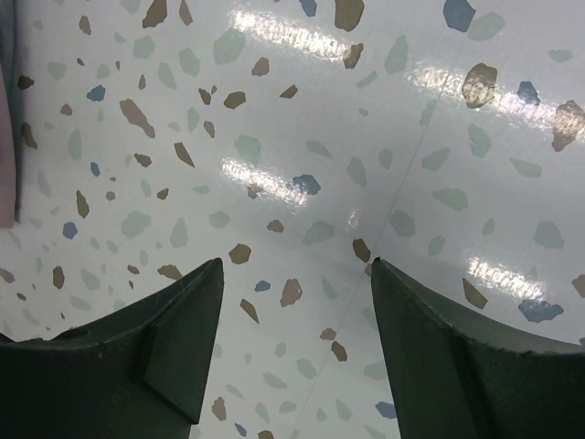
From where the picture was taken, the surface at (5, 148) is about 9.7in away.
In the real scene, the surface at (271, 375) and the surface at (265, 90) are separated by 7.0in, point to point.
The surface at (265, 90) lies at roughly 7.6in from the camera.
